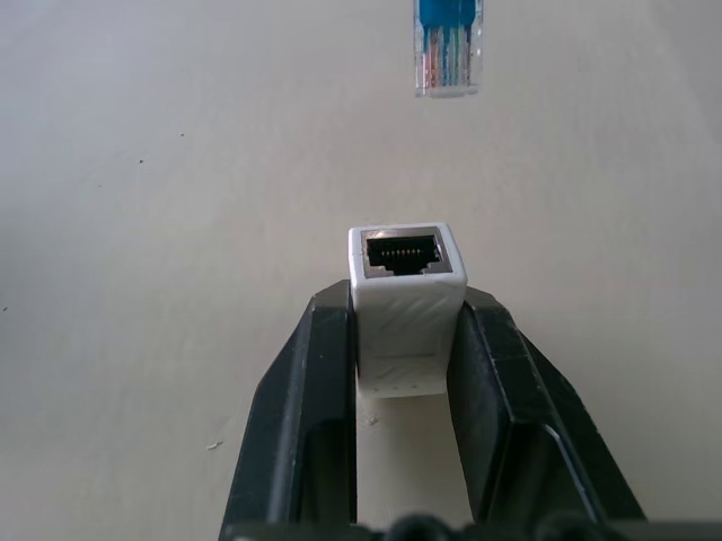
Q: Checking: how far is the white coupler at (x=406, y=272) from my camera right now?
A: approx. 8.5 cm
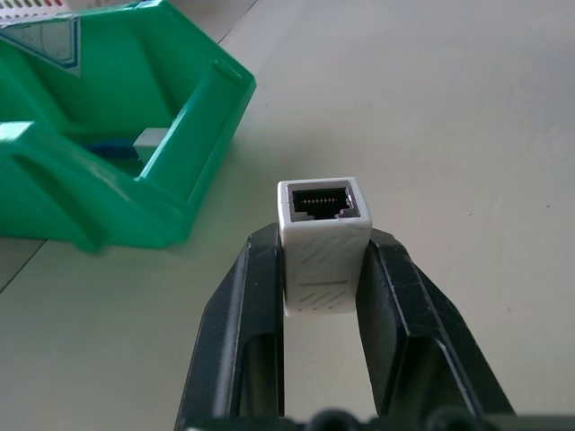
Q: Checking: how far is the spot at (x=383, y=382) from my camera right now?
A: approx. 6.8 cm
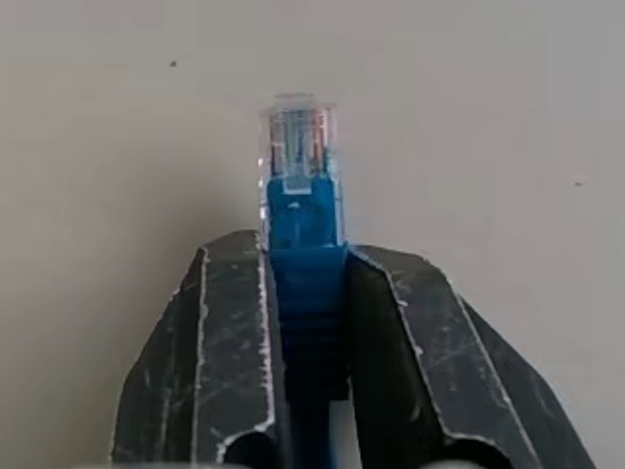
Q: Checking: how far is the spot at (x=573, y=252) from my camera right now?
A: approx. 11.5 cm
